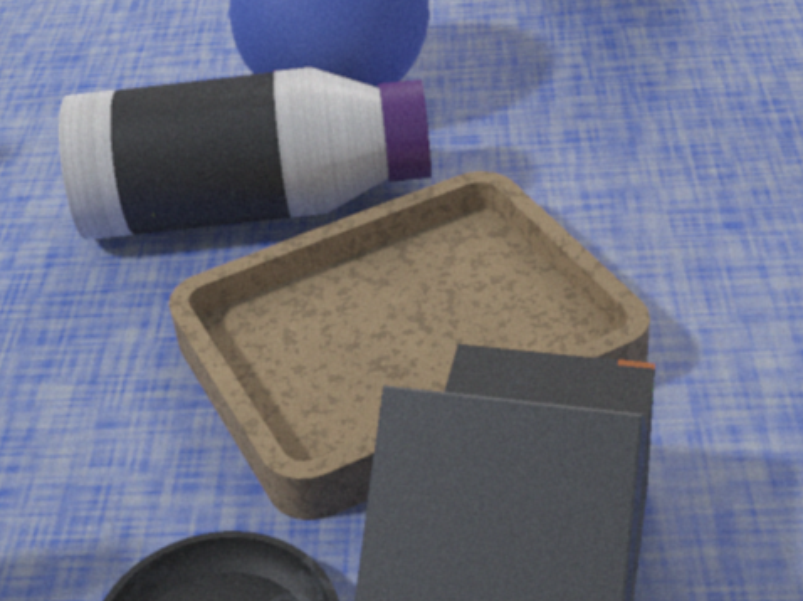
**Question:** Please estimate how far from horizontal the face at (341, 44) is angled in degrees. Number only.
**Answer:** 80

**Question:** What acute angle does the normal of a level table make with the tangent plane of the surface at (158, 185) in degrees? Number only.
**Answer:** 13

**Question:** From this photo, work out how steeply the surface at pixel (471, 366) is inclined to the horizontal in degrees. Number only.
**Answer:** 0

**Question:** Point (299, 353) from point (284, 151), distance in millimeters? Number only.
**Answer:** 63

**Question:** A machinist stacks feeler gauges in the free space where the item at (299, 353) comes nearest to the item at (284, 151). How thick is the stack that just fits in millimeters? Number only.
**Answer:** 5

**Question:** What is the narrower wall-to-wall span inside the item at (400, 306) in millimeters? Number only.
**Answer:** 76

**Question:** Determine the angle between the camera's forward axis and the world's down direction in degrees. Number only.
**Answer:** 49

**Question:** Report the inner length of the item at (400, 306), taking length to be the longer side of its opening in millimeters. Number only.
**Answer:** 97

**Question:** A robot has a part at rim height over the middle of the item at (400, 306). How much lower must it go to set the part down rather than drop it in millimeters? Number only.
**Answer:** 10

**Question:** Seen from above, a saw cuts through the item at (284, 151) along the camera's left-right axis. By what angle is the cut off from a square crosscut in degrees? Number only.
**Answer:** 89

